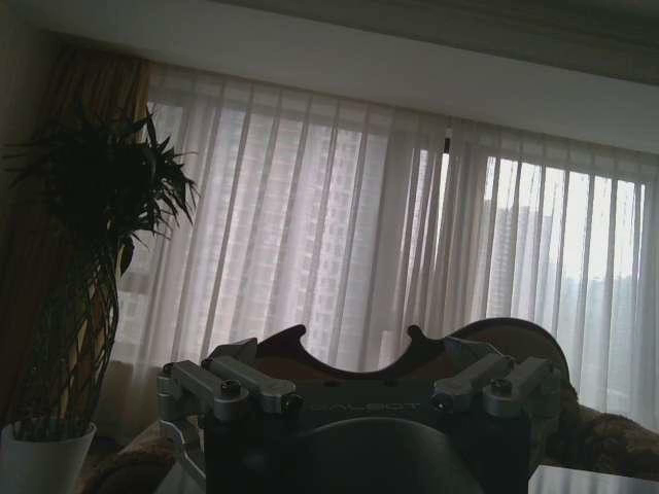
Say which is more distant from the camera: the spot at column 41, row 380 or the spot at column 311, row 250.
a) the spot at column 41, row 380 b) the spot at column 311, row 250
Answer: b)
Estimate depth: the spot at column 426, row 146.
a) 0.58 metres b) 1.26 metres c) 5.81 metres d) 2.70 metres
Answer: d)
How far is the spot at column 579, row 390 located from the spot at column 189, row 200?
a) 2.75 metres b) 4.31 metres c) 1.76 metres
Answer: a)
